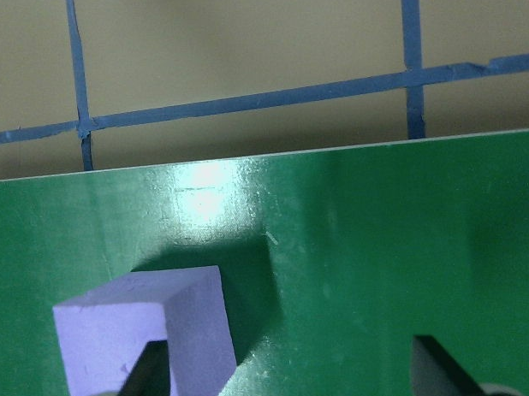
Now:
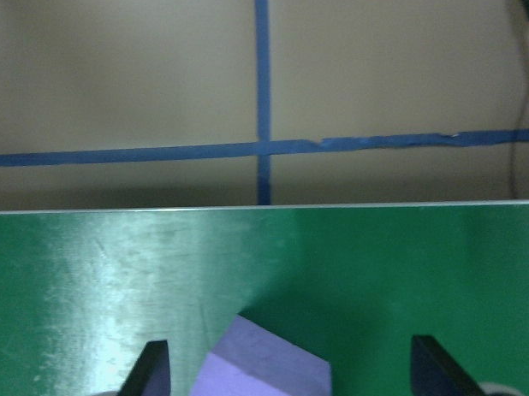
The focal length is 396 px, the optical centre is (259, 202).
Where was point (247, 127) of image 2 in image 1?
[392, 56]
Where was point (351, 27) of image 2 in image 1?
out of view
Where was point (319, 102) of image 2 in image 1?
[485, 14]
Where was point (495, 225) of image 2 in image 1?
out of view
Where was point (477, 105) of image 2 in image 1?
out of view
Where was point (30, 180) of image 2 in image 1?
[145, 140]
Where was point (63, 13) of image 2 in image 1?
out of view
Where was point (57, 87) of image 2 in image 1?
[167, 34]
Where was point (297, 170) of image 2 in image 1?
[458, 101]
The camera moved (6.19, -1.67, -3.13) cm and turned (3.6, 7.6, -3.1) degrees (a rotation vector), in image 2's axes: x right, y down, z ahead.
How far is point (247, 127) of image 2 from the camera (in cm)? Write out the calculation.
Match in image 1: (392, 56)
Lens distortion: small
With the camera's turn undone = (392, 56) rotated by (-3.6, -7.6, 3.1) degrees = (340, 94)
Shift in x = 340 − 247 = 93 px
Pixels from centre = 340 − 259 = 81 px
Depth = (focal length × move right − pixels from centre × move ahead) ÷ shift = (396 × 6.19 − 81 × (-3.13)) ÷ 93 = (2451.24 − (-253.53)) ÷ 93 = 2704.77 ÷ 93 = 29.1 cm
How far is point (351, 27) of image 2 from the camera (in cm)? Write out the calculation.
Match in image 1: out of view, so can't triangulate
Depth ≈ 27.6 cm
